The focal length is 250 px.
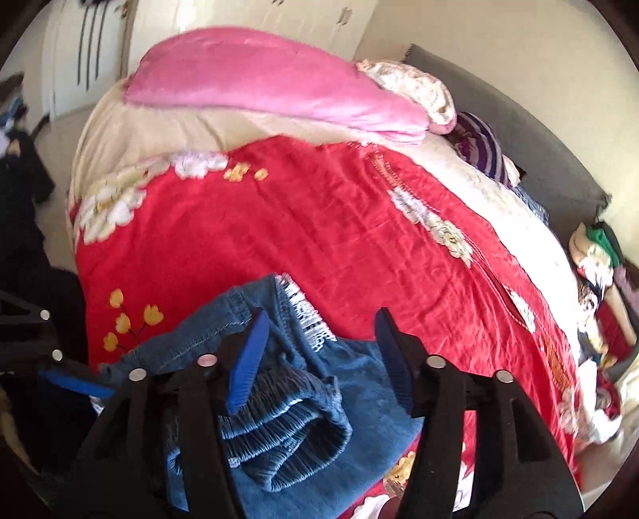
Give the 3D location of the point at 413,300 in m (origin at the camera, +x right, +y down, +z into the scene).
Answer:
(0.115, 0.054, 0.281)

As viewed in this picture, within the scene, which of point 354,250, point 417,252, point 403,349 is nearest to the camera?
point 403,349

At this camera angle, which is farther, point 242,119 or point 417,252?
point 242,119

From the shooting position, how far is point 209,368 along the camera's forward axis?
0.07 m

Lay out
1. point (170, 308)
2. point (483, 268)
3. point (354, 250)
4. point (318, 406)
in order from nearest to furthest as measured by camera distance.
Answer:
point (318, 406) → point (170, 308) → point (354, 250) → point (483, 268)

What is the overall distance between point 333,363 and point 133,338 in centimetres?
17.2

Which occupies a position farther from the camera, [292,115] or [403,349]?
[292,115]

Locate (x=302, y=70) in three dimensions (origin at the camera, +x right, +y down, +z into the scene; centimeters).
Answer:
(-4.6, -53.0, 55.9)

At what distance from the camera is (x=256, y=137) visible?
1.441 feet

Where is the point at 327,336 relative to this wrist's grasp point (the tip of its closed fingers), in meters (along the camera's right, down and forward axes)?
(0.006, 0.028, 0.059)

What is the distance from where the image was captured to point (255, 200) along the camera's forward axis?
30.8 cm

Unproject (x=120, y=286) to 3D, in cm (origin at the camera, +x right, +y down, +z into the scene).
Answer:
(-19.0, 3.0, 17.9)

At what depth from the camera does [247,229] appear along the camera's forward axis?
27.2 cm

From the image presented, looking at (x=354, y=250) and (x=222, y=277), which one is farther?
(x=354, y=250)

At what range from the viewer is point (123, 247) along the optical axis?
0.20 meters

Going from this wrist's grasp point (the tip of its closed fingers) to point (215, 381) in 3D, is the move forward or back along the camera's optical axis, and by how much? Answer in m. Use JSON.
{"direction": "back", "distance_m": 0.063}

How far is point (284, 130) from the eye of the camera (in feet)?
1.74

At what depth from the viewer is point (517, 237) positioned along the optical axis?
652mm

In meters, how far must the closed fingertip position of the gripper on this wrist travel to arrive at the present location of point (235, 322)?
0.07

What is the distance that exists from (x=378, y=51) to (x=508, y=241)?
251.0 cm

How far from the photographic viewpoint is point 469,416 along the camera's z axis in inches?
7.86

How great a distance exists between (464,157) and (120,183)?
56.13 inches

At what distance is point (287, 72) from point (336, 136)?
23.8 cm

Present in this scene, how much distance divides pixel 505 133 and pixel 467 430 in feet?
6.61

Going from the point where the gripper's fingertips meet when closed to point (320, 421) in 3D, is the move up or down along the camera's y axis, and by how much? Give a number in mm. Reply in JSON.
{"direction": "down", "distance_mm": 75}

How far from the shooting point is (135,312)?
171 mm

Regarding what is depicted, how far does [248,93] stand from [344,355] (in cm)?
62.2
